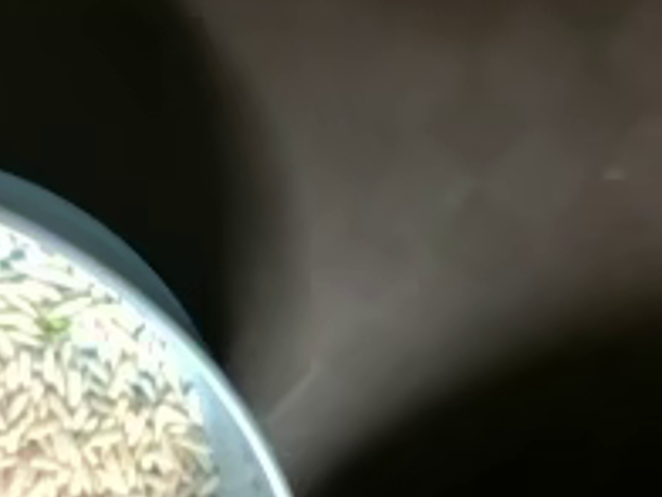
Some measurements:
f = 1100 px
How far away does the spot at <173, 285> sit from the point where this was shot? [centimeters] A rough figure will do. -> 16 cm
the depth at the spot at <305, 316>? [centimeters] A rough figure will do. -> 17 cm
What depth does the camera see the spot at <363, 393> at? [centimeters] A rough figure will do. -> 17 cm
For this image, determine the depth of the spot at <596, 451>. [centimeters] A rough figure will do. -> 18 cm
